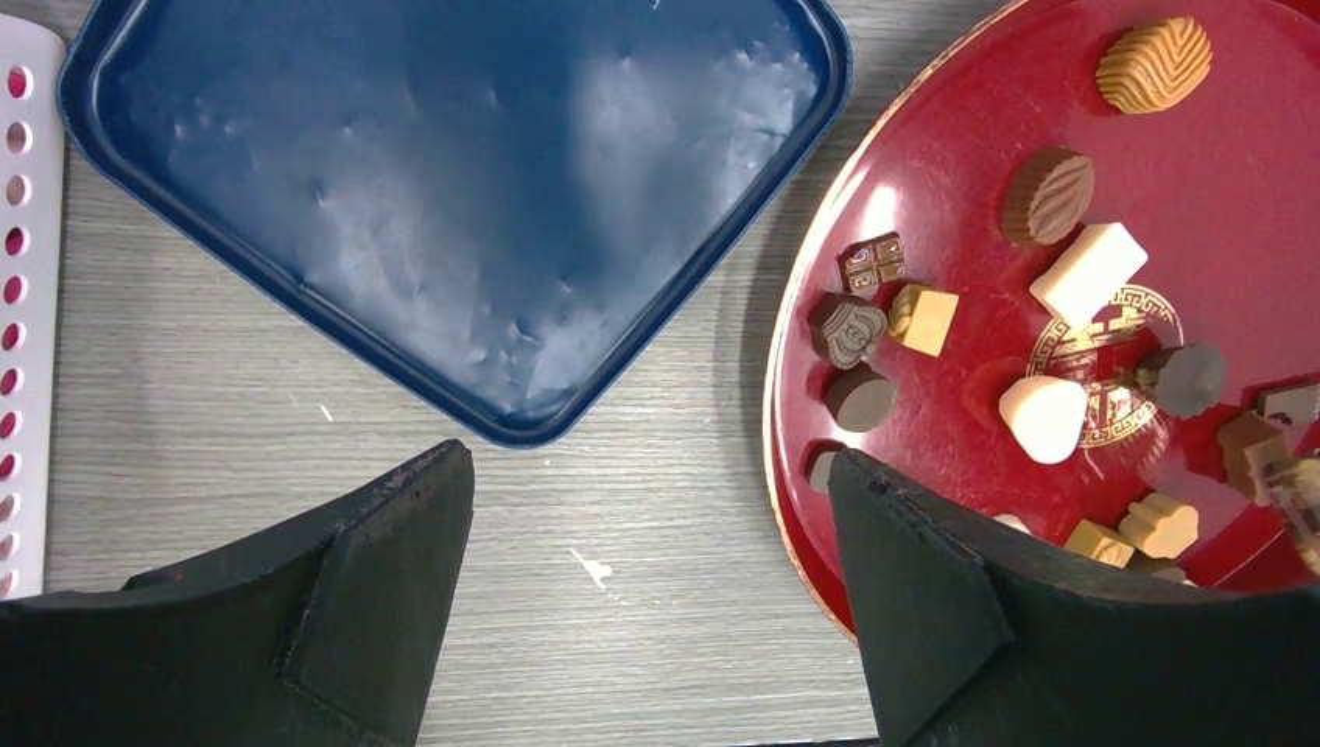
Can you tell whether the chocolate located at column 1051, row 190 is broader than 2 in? no
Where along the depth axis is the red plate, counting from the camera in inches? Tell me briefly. About 10.0 in.
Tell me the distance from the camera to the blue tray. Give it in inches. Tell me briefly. The depth is 8.8 in.
